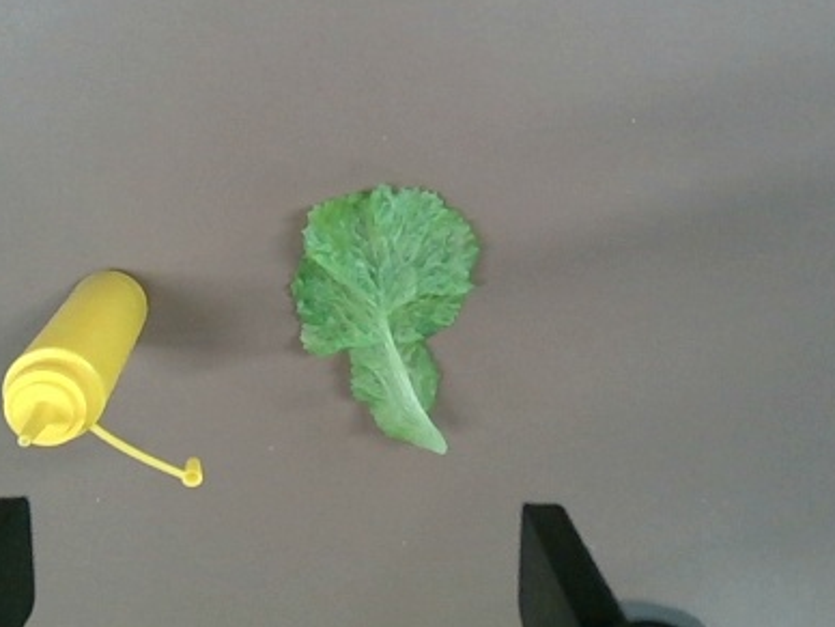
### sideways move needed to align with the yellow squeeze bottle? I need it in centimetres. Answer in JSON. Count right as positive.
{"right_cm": -11.4}

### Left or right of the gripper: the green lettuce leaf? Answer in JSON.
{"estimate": "right"}

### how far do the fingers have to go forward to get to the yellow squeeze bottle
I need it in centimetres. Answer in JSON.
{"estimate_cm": 21.1}

